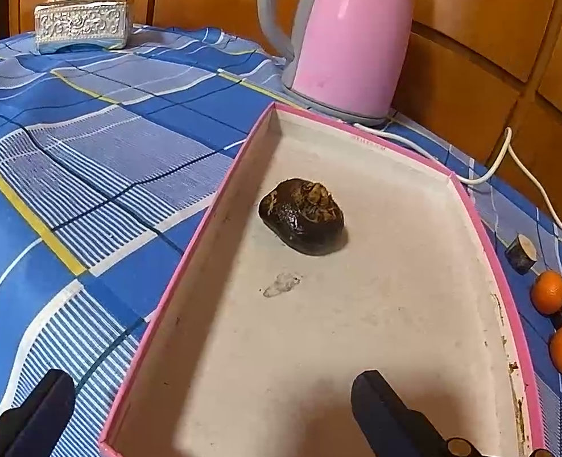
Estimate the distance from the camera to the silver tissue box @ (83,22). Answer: From the viewpoint of this photo, the silver tissue box @ (83,22) is 0.446 meters away.
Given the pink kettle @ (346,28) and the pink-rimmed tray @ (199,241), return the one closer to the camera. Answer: In the comparison between the pink kettle @ (346,28) and the pink-rimmed tray @ (199,241), the closer to the camera is the pink-rimmed tray.
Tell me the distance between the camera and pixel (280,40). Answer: In this image, the depth of pixel (280,40) is roughly 0.374 meters.
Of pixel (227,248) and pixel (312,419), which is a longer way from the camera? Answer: Comparing pixel (312,419) and pixel (227,248), the more distant object is pixel (227,248).
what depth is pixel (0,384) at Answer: Measured from the camera, pixel (0,384) is 0.123 meters away.
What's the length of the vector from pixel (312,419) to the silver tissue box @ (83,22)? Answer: Between pixel (312,419) and the silver tissue box @ (83,22), the distance is 0.632 meters.
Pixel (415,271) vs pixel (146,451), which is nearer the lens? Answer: Of pixel (415,271) and pixel (146,451), the shallower in depth is pixel (146,451).
